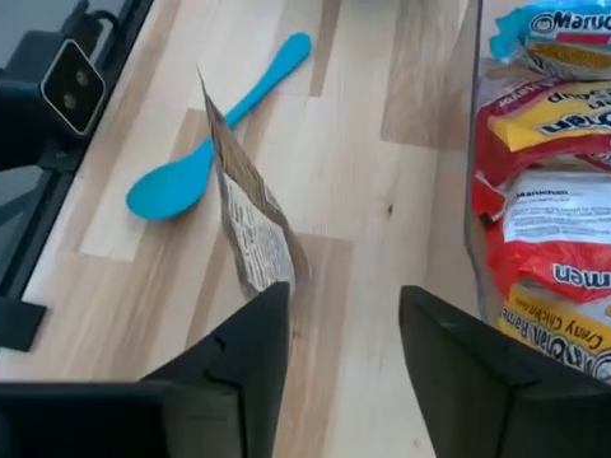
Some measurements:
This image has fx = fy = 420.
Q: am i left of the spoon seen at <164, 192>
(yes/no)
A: No.
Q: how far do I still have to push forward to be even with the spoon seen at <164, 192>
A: About 14.1 cm.
